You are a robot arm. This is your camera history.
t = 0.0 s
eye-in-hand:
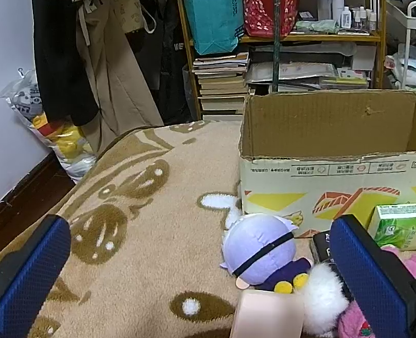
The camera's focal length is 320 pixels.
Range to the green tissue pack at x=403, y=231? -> Approximately 27.5 cm.
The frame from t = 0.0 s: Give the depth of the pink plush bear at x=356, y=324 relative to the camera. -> Approximately 21.7 cm.
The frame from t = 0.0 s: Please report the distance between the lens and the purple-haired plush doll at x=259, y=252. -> Approximately 28.1 cm.
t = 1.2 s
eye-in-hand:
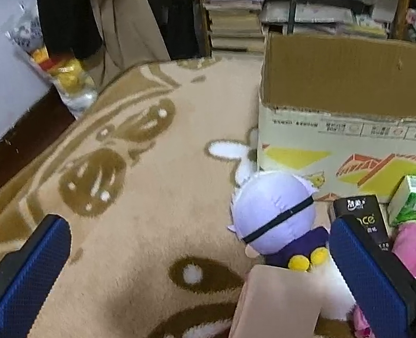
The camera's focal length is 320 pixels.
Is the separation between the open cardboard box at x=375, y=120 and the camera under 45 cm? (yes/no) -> Yes.
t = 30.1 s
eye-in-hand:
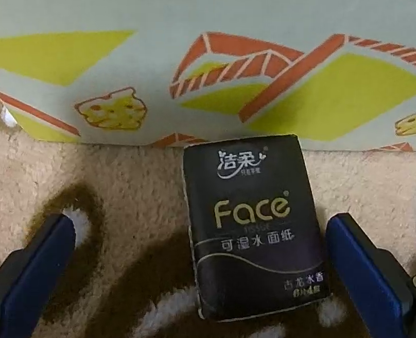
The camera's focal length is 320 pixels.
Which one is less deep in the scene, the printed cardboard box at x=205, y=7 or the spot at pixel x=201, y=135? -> The printed cardboard box at x=205, y=7.
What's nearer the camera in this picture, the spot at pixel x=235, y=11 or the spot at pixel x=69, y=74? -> The spot at pixel x=235, y=11.
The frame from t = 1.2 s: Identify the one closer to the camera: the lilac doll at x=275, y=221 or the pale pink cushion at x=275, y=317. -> The pale pink cushion.
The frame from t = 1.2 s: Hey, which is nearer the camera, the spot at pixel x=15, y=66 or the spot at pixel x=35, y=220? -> The spot at pixel x=35, y=220.
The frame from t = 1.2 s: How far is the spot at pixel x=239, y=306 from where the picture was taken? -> Approximately 22.1 cm.
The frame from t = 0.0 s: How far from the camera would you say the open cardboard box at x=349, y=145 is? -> Approximately 41.5 cm.
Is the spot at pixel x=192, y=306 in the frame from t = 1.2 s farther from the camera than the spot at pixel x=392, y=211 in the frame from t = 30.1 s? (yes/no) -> Yes.
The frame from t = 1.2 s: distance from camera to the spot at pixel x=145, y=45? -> Approximately 102.6 cm.
